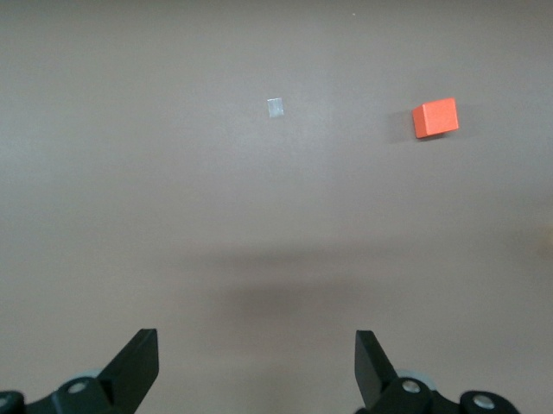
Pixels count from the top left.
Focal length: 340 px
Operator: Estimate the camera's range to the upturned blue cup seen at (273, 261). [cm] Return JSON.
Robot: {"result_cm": null}
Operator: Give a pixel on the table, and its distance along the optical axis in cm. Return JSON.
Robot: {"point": [257, 363], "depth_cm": 61.5}
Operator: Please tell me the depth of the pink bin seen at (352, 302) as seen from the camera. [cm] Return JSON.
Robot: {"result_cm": null}
